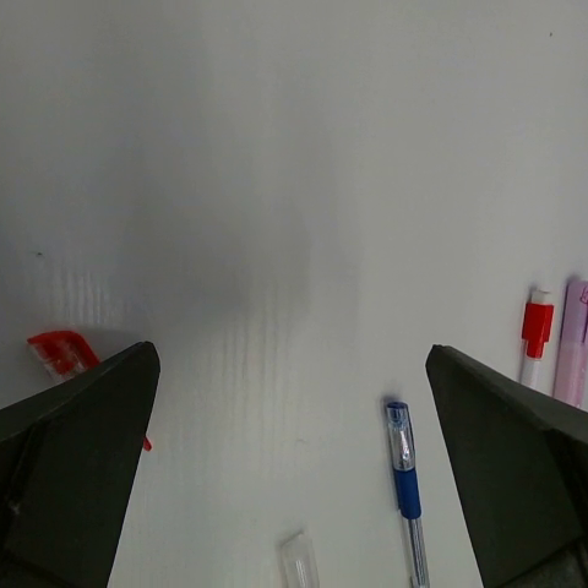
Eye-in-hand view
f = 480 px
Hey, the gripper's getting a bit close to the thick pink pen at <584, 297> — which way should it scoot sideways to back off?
left
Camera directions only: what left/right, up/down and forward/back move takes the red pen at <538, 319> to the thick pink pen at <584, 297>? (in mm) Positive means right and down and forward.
+45, -14, +27
